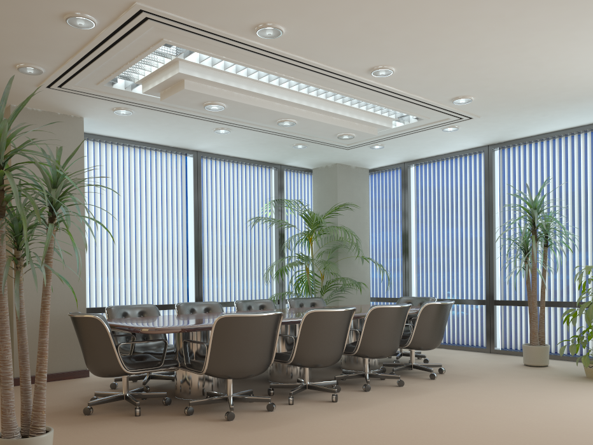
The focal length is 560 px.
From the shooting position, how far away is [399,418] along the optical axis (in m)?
4.33

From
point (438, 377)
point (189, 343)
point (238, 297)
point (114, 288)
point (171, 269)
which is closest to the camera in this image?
point (189, 343)

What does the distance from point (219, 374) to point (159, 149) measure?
4502 mm

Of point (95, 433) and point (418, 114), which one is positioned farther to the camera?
point (418, 114)

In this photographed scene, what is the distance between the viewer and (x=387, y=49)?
491 centimetres

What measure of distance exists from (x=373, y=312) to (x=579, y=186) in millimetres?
3881

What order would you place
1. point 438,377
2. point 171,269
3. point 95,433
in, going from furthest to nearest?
point 171,269
point 438,377
point 95,433

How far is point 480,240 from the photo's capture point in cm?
852

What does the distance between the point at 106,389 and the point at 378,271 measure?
5520mm

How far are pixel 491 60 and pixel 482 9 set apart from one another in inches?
40.7

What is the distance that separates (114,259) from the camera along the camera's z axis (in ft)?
24.8

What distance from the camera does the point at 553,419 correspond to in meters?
4.25

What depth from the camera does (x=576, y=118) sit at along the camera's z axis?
707 cm

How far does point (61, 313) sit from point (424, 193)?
5.82 metres

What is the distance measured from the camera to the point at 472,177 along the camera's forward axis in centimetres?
867

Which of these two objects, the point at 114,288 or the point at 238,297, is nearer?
the point at 114,288

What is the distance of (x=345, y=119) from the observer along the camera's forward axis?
21.6 feet

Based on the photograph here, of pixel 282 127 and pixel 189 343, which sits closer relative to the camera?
pixel 189 343

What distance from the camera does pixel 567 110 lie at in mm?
6725

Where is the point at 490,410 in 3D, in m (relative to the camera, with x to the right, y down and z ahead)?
(1.62, 1.57, 4.56)

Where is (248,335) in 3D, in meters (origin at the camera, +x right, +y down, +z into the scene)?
(-0.38, 0.89, 4.39)

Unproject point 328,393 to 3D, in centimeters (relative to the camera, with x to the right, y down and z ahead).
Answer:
(31, 166, 532)

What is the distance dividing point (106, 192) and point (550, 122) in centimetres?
582
